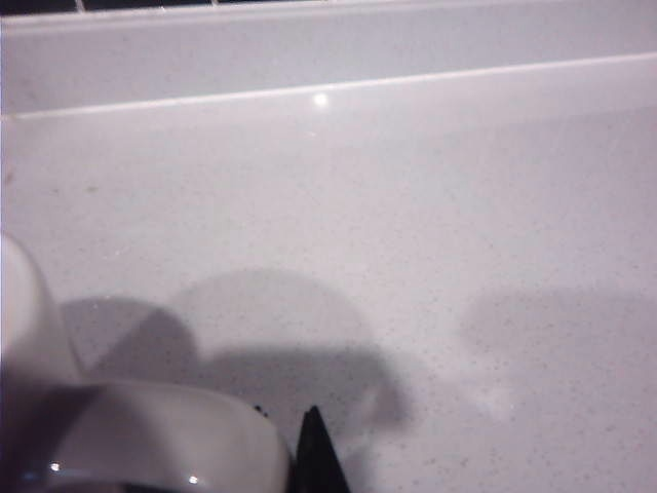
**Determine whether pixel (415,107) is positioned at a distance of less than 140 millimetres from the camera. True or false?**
False

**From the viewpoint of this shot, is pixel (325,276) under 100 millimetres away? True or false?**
False

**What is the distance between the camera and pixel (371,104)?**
325 millimetres

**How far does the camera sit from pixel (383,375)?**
177 millimetres

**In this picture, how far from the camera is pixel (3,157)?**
266 millimetres

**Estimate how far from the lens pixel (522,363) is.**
183 millimetres

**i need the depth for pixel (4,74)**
274 millimetres

